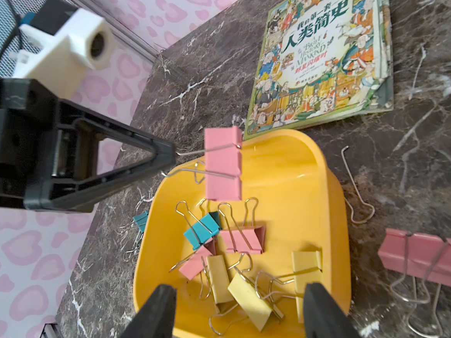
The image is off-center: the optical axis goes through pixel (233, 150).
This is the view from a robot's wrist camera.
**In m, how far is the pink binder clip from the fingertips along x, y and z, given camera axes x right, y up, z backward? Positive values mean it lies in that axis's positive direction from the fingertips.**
(-0.009, 0.042, -0.100)

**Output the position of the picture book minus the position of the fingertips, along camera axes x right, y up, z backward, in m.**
(0.105, 0.165, -0.223)

